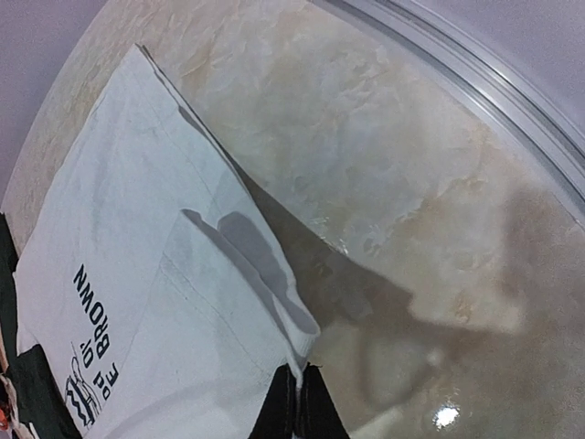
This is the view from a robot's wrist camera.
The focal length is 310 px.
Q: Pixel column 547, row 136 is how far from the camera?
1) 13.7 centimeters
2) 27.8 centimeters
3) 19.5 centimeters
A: 1
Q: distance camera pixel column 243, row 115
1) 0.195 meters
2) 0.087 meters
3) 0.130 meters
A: 1
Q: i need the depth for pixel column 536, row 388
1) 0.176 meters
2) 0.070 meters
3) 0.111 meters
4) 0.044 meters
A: 3
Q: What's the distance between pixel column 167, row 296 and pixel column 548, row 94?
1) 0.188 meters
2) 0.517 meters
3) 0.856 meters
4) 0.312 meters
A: 4
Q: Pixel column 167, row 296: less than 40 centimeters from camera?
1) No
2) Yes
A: 2
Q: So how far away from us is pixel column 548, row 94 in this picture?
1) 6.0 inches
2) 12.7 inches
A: 1
